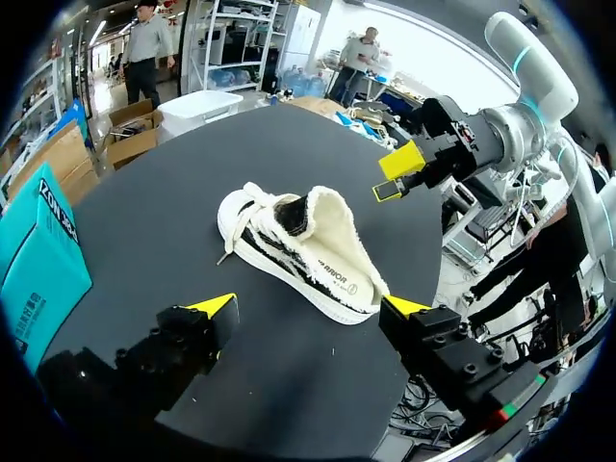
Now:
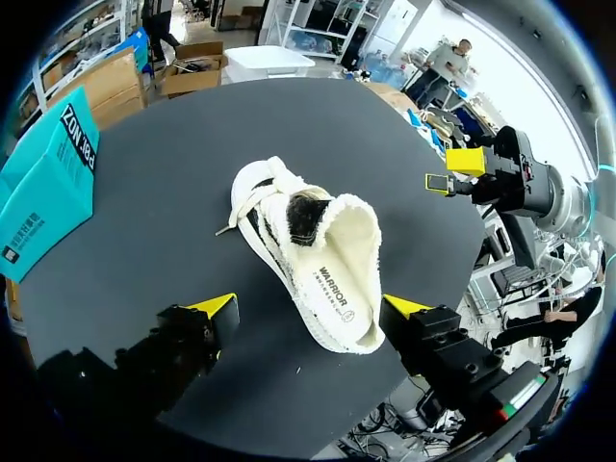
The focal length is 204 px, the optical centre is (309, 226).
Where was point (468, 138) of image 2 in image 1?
[398, 118]
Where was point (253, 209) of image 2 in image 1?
[246, 228]
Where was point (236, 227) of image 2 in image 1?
[233, 252]
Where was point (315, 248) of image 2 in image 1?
[310, 230]
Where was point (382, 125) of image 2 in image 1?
[319, 134]
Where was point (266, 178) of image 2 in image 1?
[247, 201]
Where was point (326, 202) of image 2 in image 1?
[304, 197]
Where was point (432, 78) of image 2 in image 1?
[350, 75]
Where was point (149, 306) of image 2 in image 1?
hidden
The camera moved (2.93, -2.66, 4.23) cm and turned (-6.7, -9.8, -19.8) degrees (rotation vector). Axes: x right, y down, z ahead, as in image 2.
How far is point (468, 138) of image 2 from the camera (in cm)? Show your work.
Match in image 1: (398, 118)
Lens distortion: too large to triangulate
Depth by eye ~ 89.6 cm
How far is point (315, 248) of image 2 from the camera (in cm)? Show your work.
Match in image 1: (310, 230)
Lens distortion: small
With the camera's turn undone = (310, 230) rotated by (6.7, 9.8, 19.8) degrees = (347, 213)
Disparity in y = 213 - 248 = -35 px
Pixels from centre = 213 - 226 = -13 px
Depth = (focal length * move down - pixels from centre * move ahead) / disparity = (204 * (-2.66) - (-13) * 4.23) / (-35) = (-542.64 - (-54.99)) / (-35) = -487.65 / (-35) = 13.9 cm
